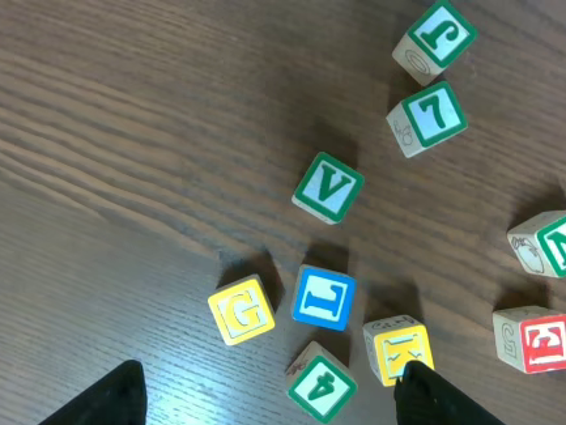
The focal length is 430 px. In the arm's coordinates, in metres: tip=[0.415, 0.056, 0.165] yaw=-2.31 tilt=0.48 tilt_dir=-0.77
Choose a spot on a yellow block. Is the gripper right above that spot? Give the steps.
Yellow block: at (241, 307)
Where the gripper would land: (262, 303)
Gap right in the image ≈ -0.012 m
Gap up in the image ≈ -0.003 m
Image right, in the arm's axes = (cos(yaw), sin(yaw)) = (cos(-2.31), sin(-2.31)) = (-0.674, -0.739)
Image up, in the arm's axes = (-sin(yaw), cos(yaw)) = (0.739, -0.674)
Move = gap right × image right + gap up × image up = -0.012 × (-0.674, -0.739) + (-0.003) × (0.739, -0.674) = (0.006, 0.011) m
Goal = tip + move = (0.415, 0.056) + (0.006, 0.011) = (0.421, 0.067) m
Distance to move = √(0.006² + 0.011²) = 0.013 m
Lined up (within 0.02 m)? 0.013 < 0.02, so yes
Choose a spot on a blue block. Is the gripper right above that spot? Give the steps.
Blue block: at (324, 293)
Where the gripper would land: (262, 303)
Gap right in the image ≈ 0.034 m
Gap up in the image ≈ 0.005 m
Image right, in the arm's axes = (cos(yaw), sin(yaw)) = (cos(-2.31), sin(-2.31)) = (-0.674, -0.739)
Image up, in the arm's axes = (-sin(yaw), cos(yaw)) = (0.739, -0.674)
Move = gap right × image right + gap up × image up = 0.034 × (-0.674, -0.739) + 0.005 × (0.739, -0.674) = (-0.019, -0.028) m
Goal = tip + move = (0.415, 0.056) + (-0.019, -0.028) = (0.396, 0.028) m
Distance to move = √((-0.019)² + (-0.028)²) = 0.034 m
Lined up (within 0.02 m)? 0.034 ≥ 0.02, so no
